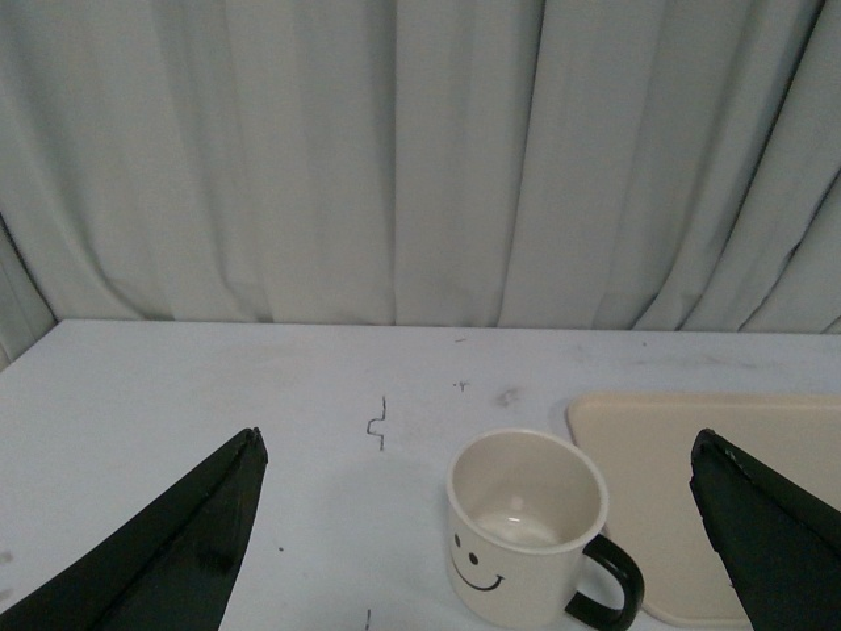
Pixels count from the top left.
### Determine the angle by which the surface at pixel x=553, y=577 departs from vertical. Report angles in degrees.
4

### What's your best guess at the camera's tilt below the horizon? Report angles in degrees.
30

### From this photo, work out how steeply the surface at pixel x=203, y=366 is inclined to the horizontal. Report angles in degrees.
0

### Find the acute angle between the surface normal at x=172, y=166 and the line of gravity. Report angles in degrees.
83

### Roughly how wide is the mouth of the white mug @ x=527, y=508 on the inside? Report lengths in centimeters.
8.7

